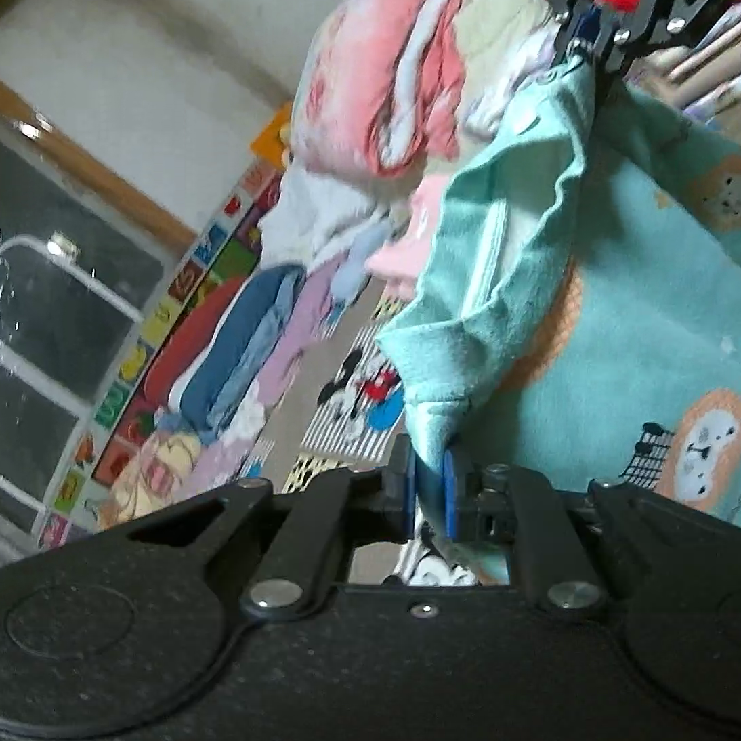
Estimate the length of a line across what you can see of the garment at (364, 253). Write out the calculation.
Physical size ~ 26.1 cm
Edge pixels: (336, 302), (385, 218)
Size in the image = sqrt((385 - 336)**2 + (302 - 218)**2) = 97 px
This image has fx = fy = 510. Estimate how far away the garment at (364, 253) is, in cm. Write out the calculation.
Distance = focal length * physical size / size in the image = 510 * 26.1 / 97 = 137.2 cm
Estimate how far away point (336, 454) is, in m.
0.87
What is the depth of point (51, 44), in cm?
134.4
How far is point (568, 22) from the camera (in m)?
0.20
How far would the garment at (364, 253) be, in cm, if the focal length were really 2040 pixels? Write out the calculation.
Distance = focal length * physical size / size in the image = 2040 * 26.1 / 97 = 548.9 cm
